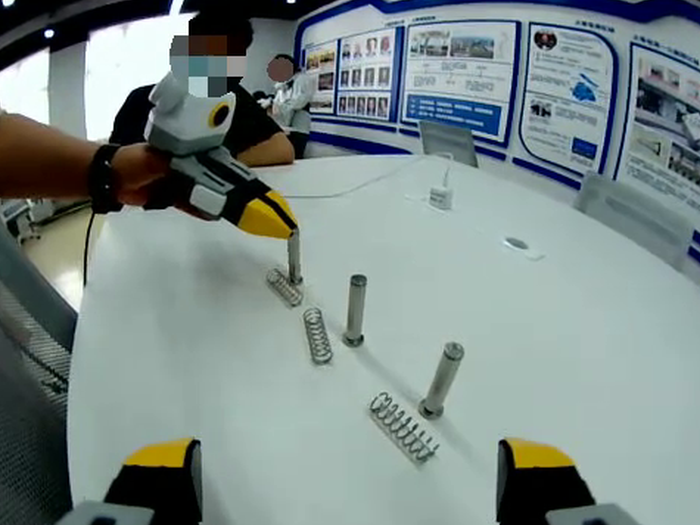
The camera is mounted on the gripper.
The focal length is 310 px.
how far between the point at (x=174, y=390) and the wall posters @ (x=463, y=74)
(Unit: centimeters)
270.1 centimeters

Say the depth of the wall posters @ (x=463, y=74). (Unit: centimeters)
I'd say 207.1 centimeters.

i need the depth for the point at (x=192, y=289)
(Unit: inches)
Somewhere near 11.4 inches.

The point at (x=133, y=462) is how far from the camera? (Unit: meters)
It's roughly 0.069 meters from the lens.

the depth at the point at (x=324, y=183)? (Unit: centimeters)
Around 66.2 centimeters.

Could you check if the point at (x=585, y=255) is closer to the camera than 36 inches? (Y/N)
Y.

